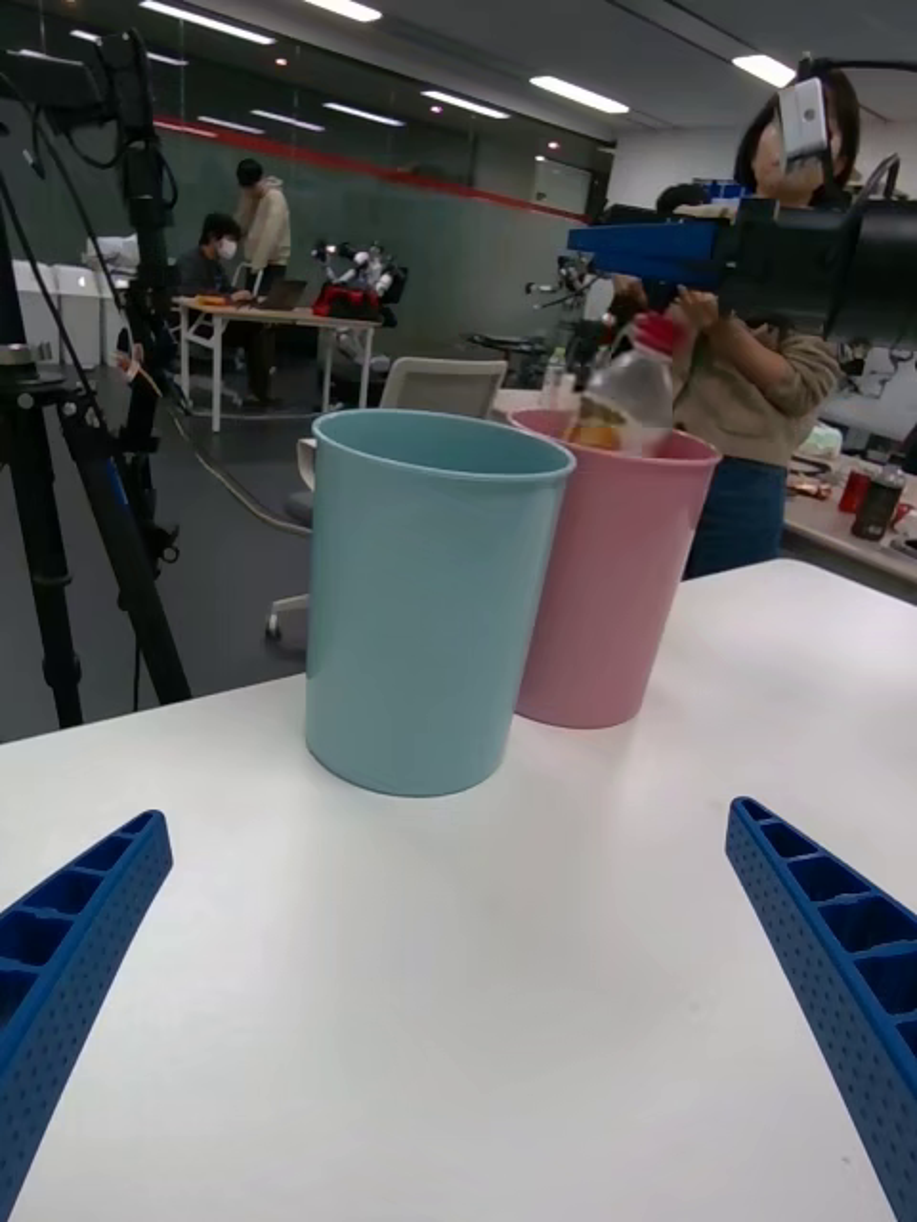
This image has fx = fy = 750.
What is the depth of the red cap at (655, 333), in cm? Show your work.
Actual size ≈ 2.5 cm
Opposite edges: (650, 348), (664, 315)
Apparent size = sqrt((664 - 650)^2 + (348 - 315)^2) = 36 px
Depth = focal length * actual size / apparent size = 750 * 2.5 / 36 = 52.1 cm
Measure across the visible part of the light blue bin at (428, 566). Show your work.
Actual size ≈ 12.6 cm
Opposite edges: (313, 586), (531, 622)
Apparent size = sqrt((531 - 313)^2 + (622 - 586)^2) = 221 px
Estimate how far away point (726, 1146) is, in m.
0.296
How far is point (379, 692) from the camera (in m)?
0.419
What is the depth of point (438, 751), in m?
0.439
